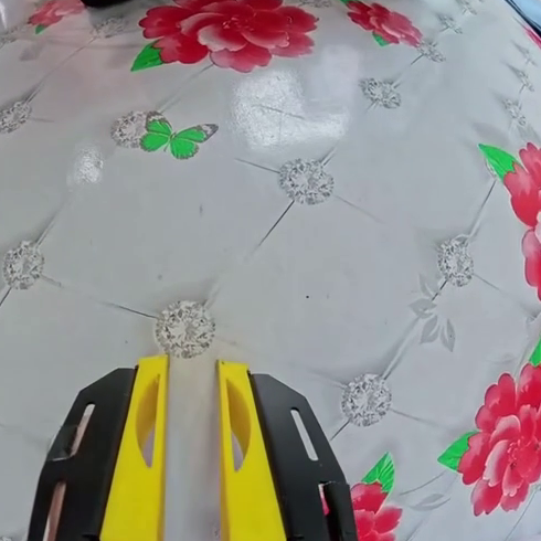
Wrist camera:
real distance the spot at <88, 255> to the spot at <467, 406>: 12.5 inches.
the spot at <6, 524> distance from the spot at <144, 230>: 10.8 inches.
lens-to-spot at <88, 255> distance: 7.7 inches.
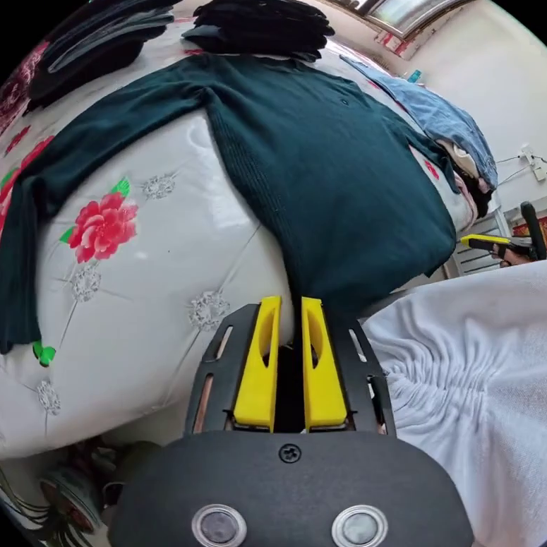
real distance the spot at <346, 159> to the spot at <278, 262>: 10.1 inches.
the spot at <412, 273> distance from the spot at <372, 157>: 10.2 inches.
lens-to-spot at <412, 273> distance: 11.9 inches.
